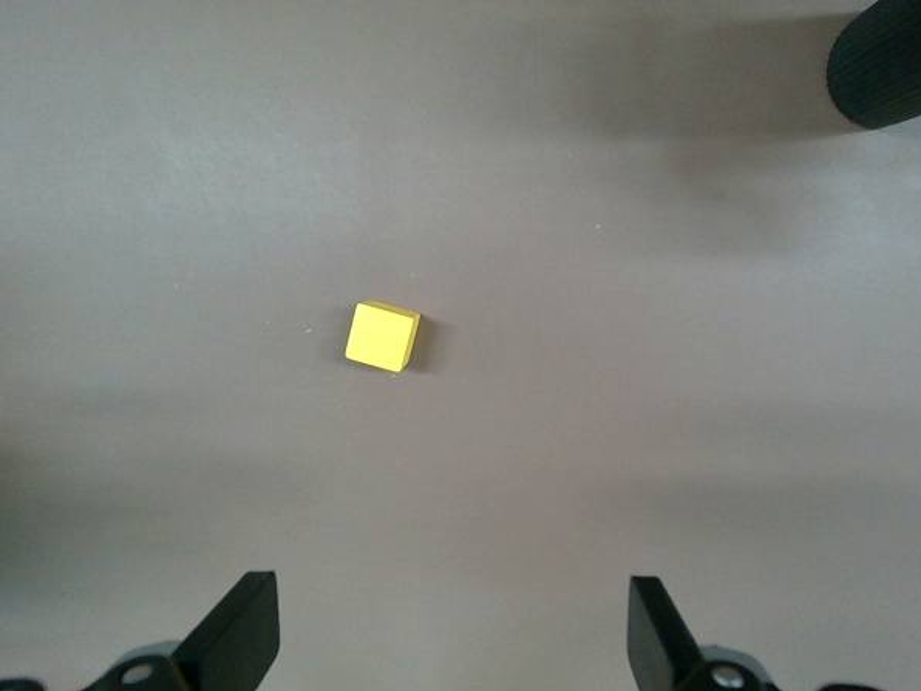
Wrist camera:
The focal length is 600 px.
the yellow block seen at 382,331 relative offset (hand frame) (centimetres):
8 to the left; 5 up; 36 forward
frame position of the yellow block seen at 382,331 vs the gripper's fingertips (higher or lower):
higher
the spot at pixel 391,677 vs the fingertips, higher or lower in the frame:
lower
